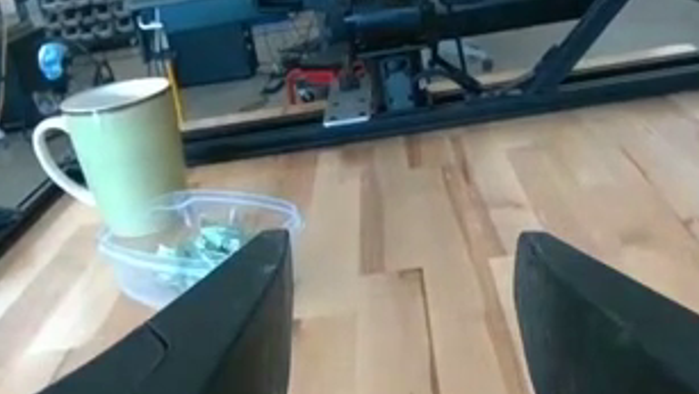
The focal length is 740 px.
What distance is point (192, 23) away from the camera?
121.9 cm

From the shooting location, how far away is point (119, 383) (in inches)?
2.52

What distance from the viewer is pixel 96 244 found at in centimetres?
63.4

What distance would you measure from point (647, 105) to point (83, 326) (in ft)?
1.762

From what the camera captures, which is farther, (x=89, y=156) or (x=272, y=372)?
(x=89, y=156)

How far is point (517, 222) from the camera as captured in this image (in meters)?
0.547

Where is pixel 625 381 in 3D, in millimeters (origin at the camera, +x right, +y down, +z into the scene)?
(27, 18, 75)

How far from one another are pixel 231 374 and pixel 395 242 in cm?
48.0

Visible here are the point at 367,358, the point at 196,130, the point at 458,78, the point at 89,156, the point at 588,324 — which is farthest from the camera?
the point at 196,130

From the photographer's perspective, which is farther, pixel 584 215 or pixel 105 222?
pixel 105 222

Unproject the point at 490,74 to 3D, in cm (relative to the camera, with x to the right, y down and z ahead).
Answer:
(16.6, -14.5, 86.2)

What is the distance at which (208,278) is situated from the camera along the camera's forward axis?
0.291 feet

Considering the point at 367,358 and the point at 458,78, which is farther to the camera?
the point at 458,78

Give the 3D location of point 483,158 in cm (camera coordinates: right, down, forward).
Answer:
(11.7, -3.5, 64.9)

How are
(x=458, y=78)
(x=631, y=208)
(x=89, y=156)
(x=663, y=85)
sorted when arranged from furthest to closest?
(x=458, y=78) > (x=663, y=85) > (x=89, y=156) > (x=631, y=208)

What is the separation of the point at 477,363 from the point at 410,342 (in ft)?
0.144

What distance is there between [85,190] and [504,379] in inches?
17.73

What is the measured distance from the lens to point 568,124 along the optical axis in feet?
2.297

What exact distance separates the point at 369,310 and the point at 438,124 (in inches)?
13.27

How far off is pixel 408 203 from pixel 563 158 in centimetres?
14.4

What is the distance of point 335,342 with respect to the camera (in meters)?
0.456

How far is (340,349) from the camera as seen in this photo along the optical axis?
0.448 meters

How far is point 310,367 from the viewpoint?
438 millimetres
